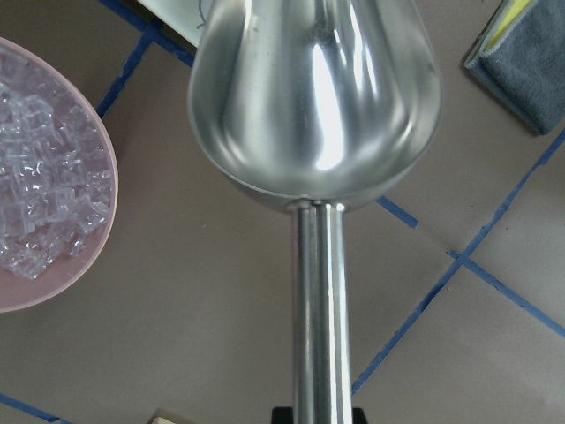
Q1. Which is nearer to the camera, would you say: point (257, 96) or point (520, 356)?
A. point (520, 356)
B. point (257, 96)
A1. B

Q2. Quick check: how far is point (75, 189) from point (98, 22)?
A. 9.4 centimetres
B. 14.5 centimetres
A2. B

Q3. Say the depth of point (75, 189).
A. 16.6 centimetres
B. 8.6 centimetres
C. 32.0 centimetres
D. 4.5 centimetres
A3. C

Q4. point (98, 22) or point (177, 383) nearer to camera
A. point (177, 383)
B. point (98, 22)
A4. B

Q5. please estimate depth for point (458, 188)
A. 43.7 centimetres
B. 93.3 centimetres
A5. A

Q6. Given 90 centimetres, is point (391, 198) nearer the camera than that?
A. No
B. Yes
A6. B

